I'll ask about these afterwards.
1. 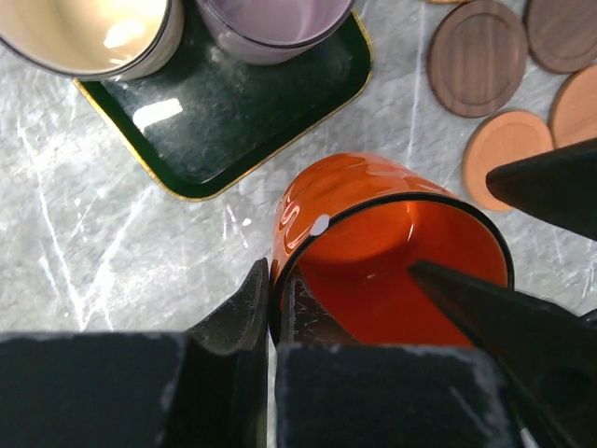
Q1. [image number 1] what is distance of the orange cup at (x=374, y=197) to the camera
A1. 0.114m

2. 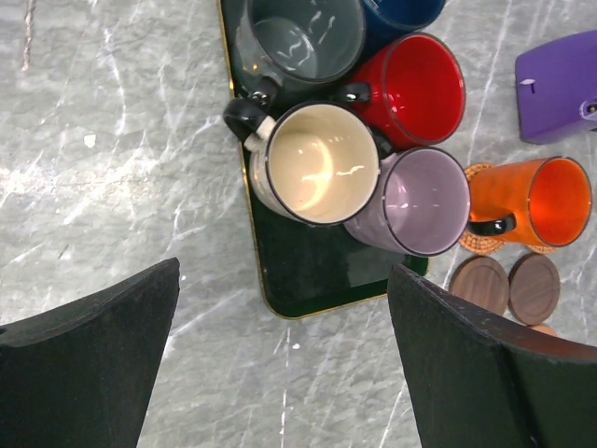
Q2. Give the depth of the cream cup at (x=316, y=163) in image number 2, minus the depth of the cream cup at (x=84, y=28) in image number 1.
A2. 0.103m

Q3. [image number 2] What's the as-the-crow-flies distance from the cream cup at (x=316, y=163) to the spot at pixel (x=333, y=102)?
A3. 0.089m

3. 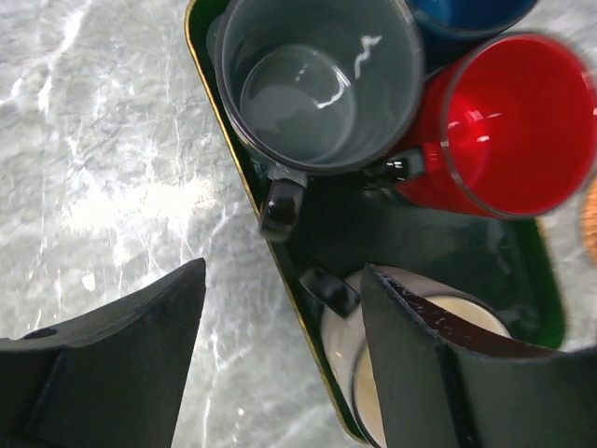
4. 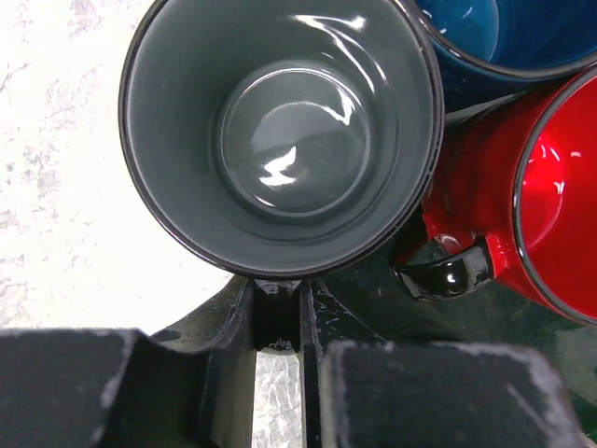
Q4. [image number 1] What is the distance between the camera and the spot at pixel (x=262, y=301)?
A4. 0.100m

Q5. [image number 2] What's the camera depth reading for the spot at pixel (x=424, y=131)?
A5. 0.321m

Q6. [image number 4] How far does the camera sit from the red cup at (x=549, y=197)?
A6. 0.178m

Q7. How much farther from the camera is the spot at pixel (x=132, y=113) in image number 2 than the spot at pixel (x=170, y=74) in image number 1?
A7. 0.043m

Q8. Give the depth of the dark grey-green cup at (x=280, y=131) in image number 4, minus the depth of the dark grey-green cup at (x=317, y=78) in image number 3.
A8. -0.092m

